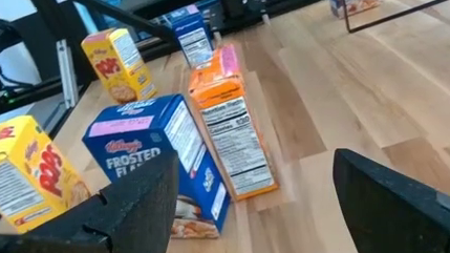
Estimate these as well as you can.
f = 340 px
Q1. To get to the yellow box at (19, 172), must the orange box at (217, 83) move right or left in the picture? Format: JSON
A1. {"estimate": "left"}

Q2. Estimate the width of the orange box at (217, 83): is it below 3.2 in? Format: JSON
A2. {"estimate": true}

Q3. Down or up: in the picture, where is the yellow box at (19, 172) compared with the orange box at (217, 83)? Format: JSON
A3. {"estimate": "down"}

